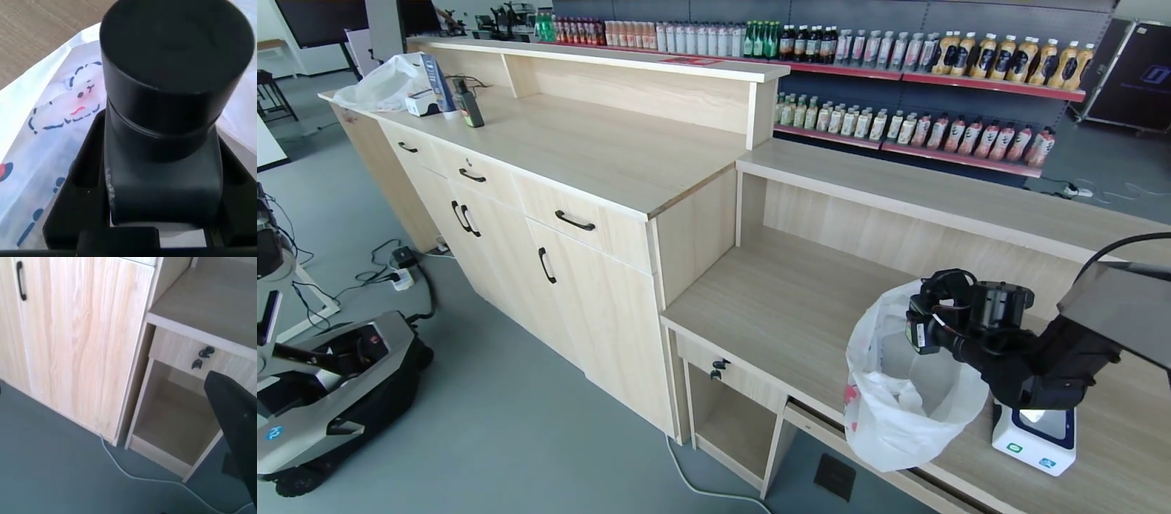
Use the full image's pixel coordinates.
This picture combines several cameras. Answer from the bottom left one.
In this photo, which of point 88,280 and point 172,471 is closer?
point 88,280

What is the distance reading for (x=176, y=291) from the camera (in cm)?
75.9

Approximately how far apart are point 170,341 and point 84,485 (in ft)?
2.042

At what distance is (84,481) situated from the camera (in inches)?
39.23

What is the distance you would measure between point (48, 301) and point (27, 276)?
0.093 m

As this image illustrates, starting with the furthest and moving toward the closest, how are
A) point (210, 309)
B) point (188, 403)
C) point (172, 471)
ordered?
point (188, 403) → point (172, 471) → point (210, 309)

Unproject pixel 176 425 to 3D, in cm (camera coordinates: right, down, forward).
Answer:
(18.2, 16.0, 111.0)

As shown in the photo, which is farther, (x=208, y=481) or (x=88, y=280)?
(x=208, y=481)

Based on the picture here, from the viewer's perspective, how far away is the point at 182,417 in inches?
44.86

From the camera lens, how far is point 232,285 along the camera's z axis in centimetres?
81.5

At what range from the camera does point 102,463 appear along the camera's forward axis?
1058 mm

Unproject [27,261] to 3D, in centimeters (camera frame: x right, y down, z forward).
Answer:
(-27.6, -34.2, 70.4)

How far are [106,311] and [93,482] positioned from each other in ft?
2.101

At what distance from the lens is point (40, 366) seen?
0.964 metres

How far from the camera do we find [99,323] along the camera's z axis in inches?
29.23

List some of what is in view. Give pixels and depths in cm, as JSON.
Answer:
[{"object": "cabinet doors", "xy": [84, 332], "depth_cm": 78.3}]

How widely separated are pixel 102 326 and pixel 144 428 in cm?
48.6

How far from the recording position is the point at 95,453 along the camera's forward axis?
108.0 centimetres
